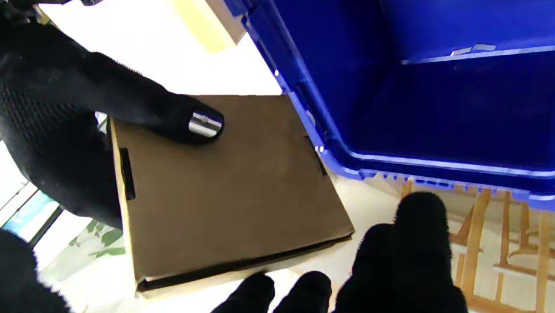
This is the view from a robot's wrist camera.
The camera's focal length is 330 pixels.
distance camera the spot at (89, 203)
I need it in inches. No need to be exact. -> 6 inches.
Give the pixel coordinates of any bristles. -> No bristles in view, so I can't say.
